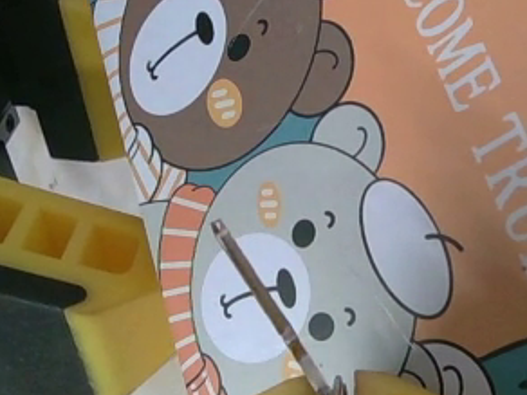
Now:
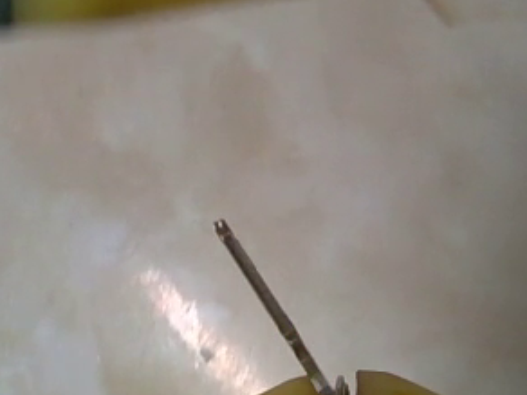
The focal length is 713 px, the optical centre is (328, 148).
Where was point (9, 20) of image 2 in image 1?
moved
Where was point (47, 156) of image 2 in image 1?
[160, 381]
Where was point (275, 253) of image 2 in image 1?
out of view
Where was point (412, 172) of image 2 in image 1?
out of view
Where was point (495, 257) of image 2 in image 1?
out of view
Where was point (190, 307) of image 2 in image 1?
out of view
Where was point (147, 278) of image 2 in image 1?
out of view
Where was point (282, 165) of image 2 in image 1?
out of view
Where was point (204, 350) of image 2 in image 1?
out of view
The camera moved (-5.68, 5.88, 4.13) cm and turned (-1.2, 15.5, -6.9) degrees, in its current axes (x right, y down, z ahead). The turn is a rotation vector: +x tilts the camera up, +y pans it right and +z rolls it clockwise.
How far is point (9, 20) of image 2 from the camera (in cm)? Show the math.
Same point in image 1: it moved, so can't triangulate
Depth by eye: about 4.1 cm
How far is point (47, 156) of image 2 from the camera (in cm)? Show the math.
Same point in image 1: (160, 381)
Lens distortion: small
With the camera's turn undone = (160, 381) rotated by (1.2, -15.5, 6.9) degrees = (-91, 354)
Shift in y = 354 - 156 = 198 px
Pixels from centre = 354 - 148 = 206 px
Depth = (focal length * move down - pixels from centre * move ahead) / shift = (713 * 5.88 - 206 * 4.13) / 198 = (4192.44 - 850.78) / 198 = 3341.66 / 198 = 16.9 cm
